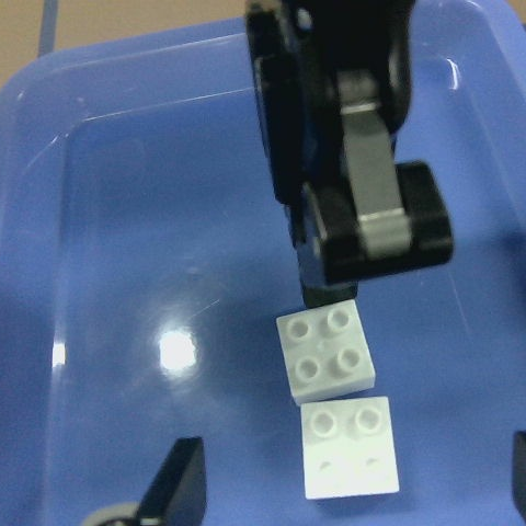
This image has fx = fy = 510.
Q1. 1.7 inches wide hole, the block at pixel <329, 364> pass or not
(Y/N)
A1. Y.

